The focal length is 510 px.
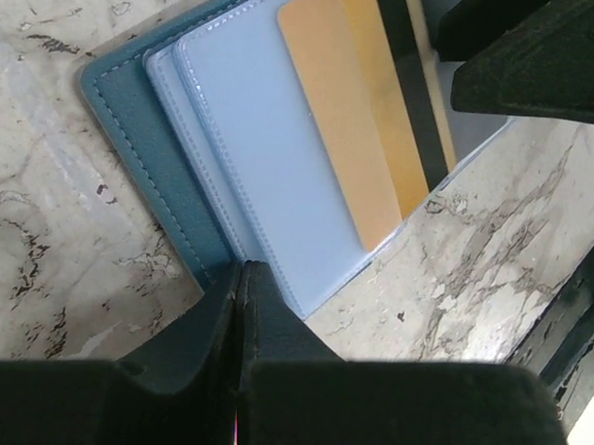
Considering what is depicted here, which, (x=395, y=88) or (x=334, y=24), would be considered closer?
(x=334, y=24)

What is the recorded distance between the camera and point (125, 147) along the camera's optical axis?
0.398 feet

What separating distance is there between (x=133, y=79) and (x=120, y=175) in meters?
0.024

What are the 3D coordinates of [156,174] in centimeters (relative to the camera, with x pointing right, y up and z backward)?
(-3.6, 1.2, -12.8)

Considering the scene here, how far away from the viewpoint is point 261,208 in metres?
0.143

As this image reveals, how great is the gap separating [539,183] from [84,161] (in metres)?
0.225

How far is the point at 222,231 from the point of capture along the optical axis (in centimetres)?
14.1

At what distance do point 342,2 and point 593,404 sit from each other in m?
0.371

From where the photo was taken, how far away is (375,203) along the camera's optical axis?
0.559ft

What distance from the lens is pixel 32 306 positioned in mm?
118

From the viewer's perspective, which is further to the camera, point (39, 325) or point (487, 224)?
point (487, 224)

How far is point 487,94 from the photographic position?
0.141 meters

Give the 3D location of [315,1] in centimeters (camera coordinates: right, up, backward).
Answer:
(0.5, 6.1, -13.9)

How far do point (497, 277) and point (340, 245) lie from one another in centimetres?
12.8

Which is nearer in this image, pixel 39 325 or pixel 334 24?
pixel 39 325

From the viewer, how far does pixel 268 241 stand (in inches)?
5.77

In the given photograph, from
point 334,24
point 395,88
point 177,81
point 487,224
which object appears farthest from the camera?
point 487,224

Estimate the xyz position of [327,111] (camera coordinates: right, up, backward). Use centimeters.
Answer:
(0.9, 3.3, -14.9)

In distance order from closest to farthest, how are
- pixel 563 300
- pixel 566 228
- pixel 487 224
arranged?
pixel 487 224, pixel 566 228, pixel 563 300

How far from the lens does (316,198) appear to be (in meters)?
0.155

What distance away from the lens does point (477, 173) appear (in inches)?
8.88

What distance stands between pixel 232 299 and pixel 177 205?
0.035m

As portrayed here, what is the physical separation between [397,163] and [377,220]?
2.0 centimetres
